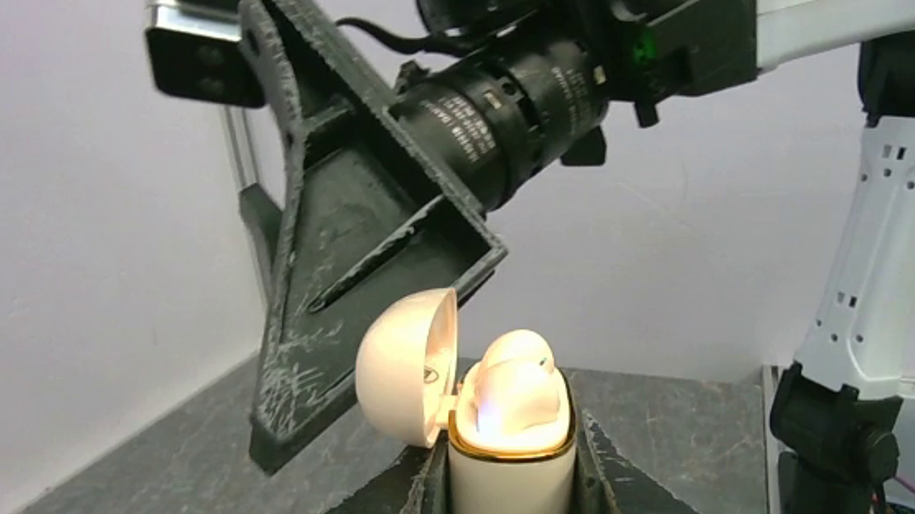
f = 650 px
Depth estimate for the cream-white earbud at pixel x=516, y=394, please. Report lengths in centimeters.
10.6 cm
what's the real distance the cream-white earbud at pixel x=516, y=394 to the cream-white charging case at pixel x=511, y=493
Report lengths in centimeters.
1.6 cm
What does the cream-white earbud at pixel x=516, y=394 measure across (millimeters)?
14 mm
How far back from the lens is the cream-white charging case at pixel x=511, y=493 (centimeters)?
10.3 cm
